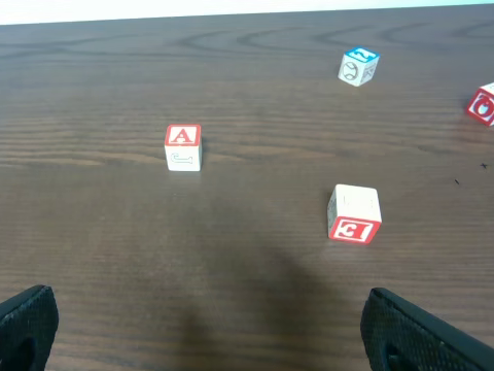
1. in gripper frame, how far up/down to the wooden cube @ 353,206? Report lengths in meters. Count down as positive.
0.046
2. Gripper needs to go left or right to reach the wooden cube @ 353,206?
right
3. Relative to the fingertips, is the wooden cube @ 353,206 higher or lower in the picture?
higher
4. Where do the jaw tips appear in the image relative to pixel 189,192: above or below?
below
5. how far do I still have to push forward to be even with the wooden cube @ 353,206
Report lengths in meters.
0.137
